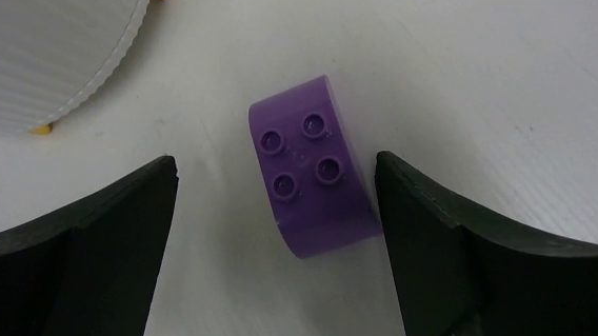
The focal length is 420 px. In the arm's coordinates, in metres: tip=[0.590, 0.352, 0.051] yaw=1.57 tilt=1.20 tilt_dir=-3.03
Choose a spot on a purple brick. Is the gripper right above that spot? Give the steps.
Purple brick: at (315, 170)
Going straight down, the gripper lands at: (275, 163)
Error right in the picture ≈ 0.017 m
Error up in the picture ≈ -0.005 m
Picture right, in the arm's axes = (cos(yaw), sin(yaw)) = (cos(1.57), sin(1.57)) = (0.001, 1.000)
Picture up, in the arm's axes = (-sin(yaw), cos(yaw)) = (-1.000, 0.001)
Move = error right × picture right + error up × picture up = 0.017 × (0.001, 1.000) + (-0.005) × (-1.000, 0.001) = (0.005, 0.017) m
New position = tip + move = (0.590, 0.352) + (0.005, 0.017) = (0.595, 0.369) m
Length of the move = √(0.005² + 0.017²) = 0.018 m
Lined up (within 0.02 m)? 0.018 < 0.02, so yes
